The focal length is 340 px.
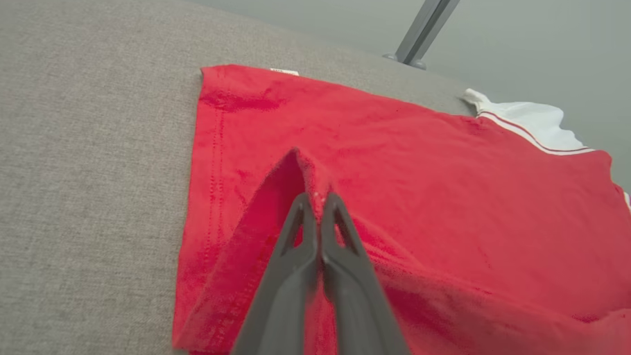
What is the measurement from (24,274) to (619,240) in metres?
0.43

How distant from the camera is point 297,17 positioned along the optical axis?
0.64m

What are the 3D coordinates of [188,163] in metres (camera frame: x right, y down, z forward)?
(-0.075, -0.008, 0.205)

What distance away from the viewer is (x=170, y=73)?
0.828 feet

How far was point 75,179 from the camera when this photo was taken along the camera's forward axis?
17.8 centimetres

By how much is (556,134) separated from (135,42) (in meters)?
0.43

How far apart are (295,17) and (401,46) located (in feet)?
0.74

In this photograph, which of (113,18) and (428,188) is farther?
(113,18)

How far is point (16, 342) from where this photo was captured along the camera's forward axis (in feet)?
0.43

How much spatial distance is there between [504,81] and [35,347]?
0.89 m

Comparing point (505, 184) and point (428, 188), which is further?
point (505, 184)

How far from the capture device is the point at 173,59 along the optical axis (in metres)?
0.27

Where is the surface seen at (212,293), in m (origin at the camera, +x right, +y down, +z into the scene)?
(-0.042, 0.048, 0.141)

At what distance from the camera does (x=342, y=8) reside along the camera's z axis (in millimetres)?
626

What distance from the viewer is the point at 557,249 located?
0.843ft

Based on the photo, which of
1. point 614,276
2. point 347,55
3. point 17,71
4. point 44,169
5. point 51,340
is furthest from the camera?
point 347,55

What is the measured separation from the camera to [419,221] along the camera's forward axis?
0.23m

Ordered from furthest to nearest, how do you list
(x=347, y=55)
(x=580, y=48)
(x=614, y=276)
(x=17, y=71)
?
1. (x=580, y=48)
2. (x=347, y=55)
3. (x=614, y=276)
4. (x=17, y=71)

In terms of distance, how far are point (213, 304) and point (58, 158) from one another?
0.12m

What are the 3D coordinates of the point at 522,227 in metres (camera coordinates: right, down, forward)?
(0.162, 0.039, 0.258)

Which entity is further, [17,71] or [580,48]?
[580,48]

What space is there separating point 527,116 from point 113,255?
406 millimetres

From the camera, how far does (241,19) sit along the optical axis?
13.85 inches
